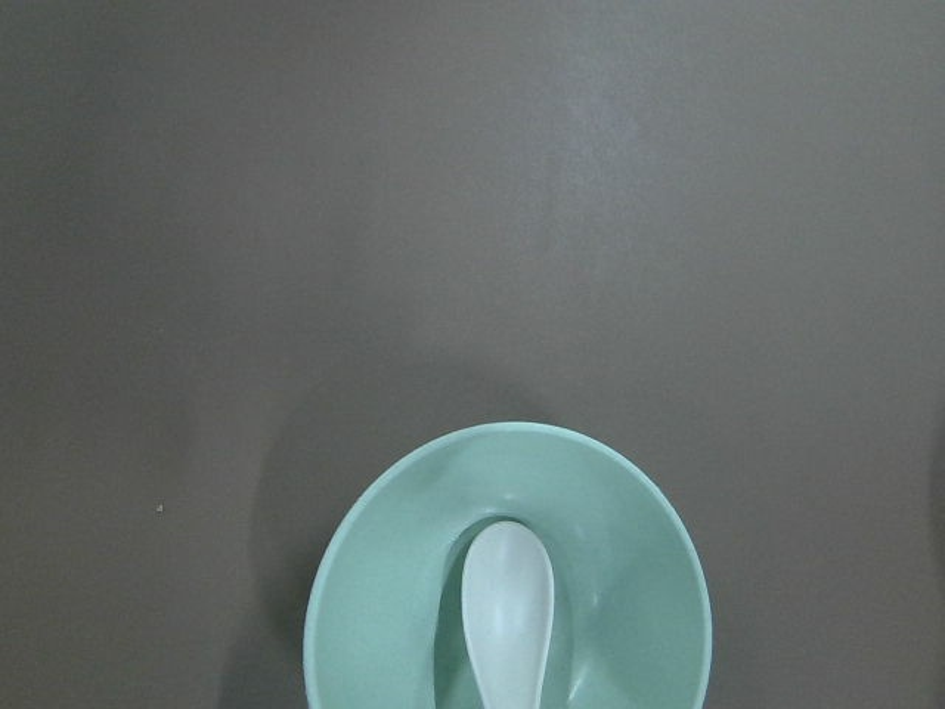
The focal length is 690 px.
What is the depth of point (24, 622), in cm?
23.5
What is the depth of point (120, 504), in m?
0.25
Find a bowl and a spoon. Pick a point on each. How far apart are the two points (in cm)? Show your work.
Bowl: at (631, 634), depth ~ 25.1 cm
Spoon: at (507, 569), depth ~ 26.2 cm
Offset across the image ~ 4.9 cm
Depth offset = 26.2 - 25.1 = 1.1 cm
Distance = sqrt(offset across the image**2 + depth offset**2) = sqrt(4.9**2 + 1.1**2) = 5.0 cm
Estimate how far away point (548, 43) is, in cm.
32.2
